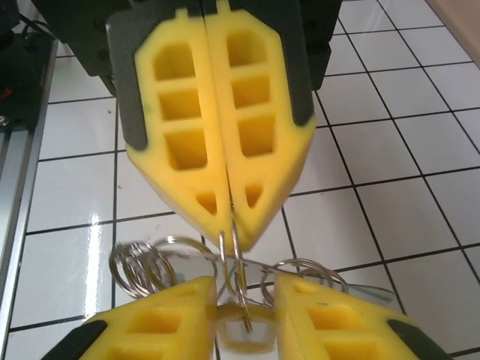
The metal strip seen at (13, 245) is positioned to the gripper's left.
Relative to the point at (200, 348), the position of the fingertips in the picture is higher.
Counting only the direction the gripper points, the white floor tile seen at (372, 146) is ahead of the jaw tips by 32.7 cm.
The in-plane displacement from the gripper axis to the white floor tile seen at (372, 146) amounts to 18.3 cm right and 6.7 cm down.
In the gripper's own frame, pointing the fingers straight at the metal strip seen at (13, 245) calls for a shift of 25.6 cm left and 13.7 cm down.
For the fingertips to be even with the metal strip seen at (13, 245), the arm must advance 19.3 cm.
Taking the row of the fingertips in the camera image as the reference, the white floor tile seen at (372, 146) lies above it.
